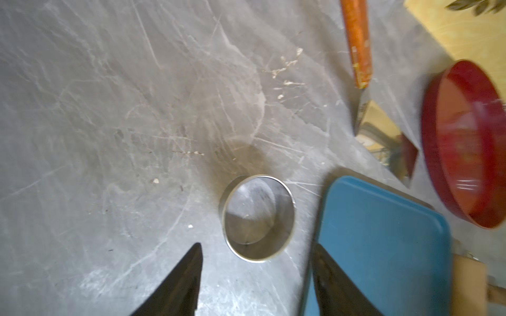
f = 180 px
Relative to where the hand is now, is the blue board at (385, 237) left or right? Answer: right
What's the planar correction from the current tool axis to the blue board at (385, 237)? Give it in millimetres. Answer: 186 millimetres to the right and 125 millimetres down
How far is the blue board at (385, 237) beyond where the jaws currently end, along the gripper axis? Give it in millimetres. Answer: 110 millimetres
